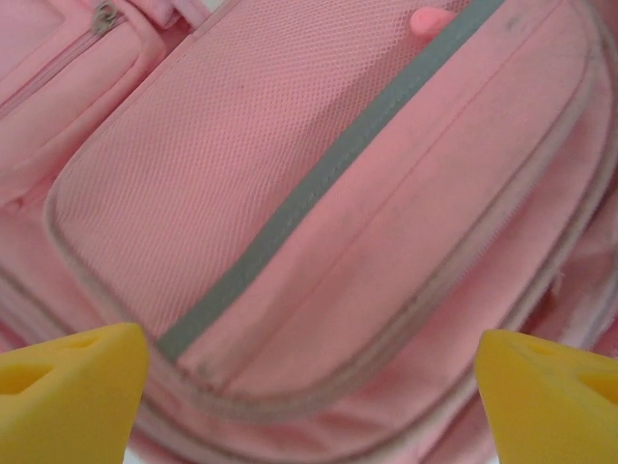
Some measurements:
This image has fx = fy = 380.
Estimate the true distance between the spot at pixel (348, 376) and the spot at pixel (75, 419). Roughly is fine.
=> 8cm
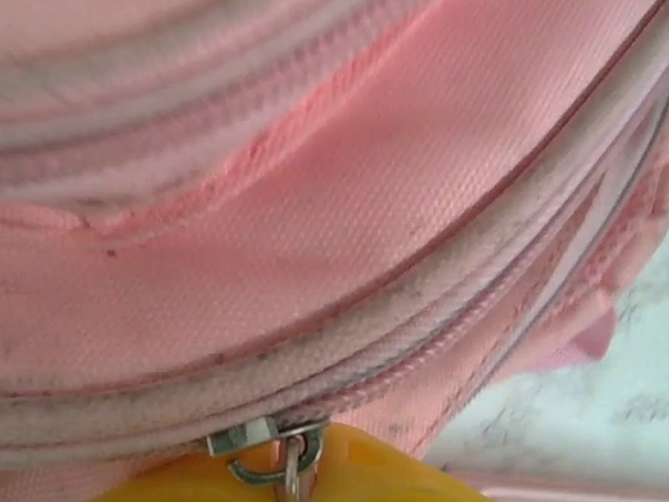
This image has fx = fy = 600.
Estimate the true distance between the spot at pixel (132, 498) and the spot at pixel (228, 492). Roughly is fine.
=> 1cm
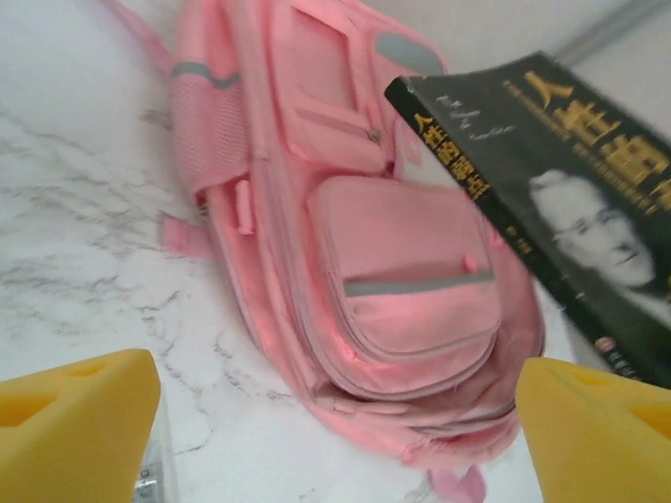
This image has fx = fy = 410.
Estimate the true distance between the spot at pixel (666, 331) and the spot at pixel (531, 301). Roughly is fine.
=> 25cm
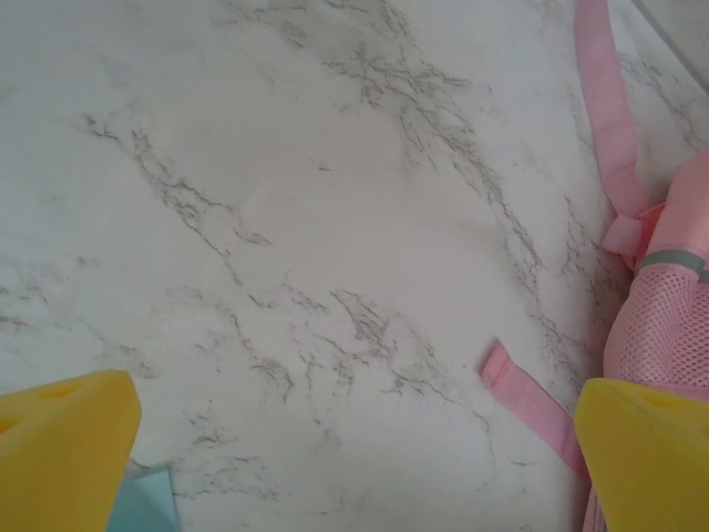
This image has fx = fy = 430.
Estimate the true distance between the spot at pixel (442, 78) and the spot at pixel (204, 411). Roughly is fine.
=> 23cm
